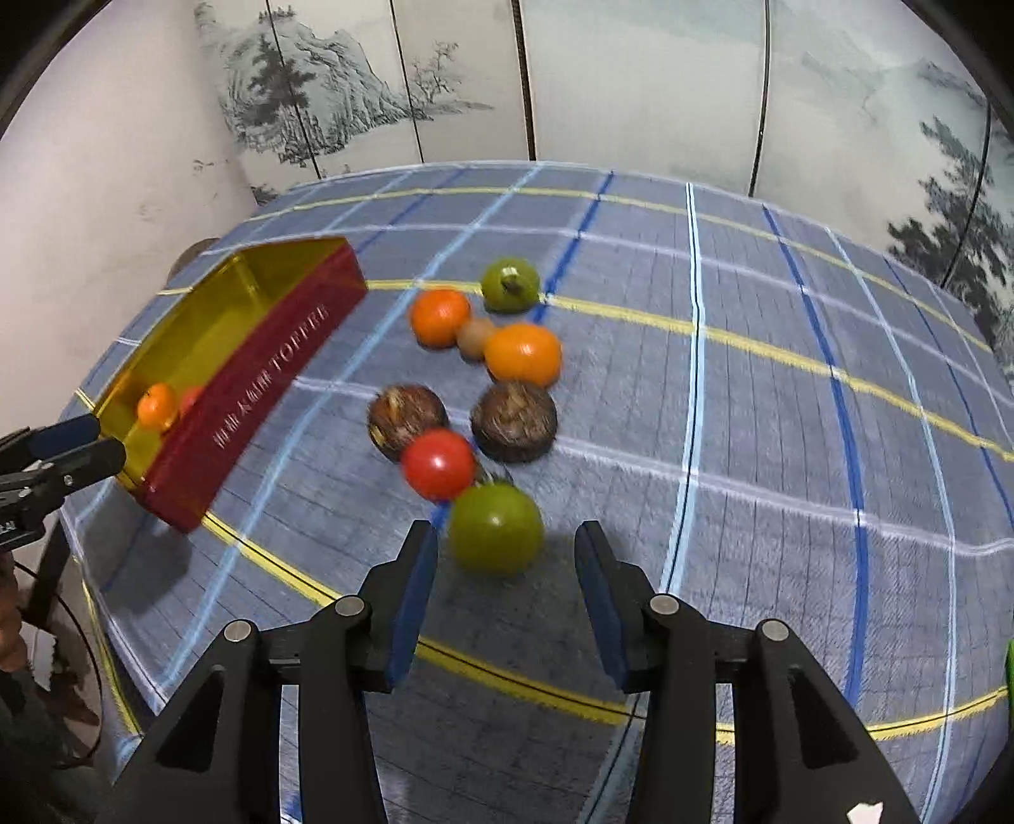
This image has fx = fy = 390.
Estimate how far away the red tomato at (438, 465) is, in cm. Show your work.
True size ≈ 3.1 cm
Opposite edges: (410, 486), (469, 443)
Size in the image = √((469 - 410)² + (486 - 443)²) = 73 px
Depth = focal length × true size / size in the image = 390 × 3.1 / 73 = 16.6 cm
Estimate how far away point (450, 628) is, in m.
0.139
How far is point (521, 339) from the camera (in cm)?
18.8
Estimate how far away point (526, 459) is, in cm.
17.4
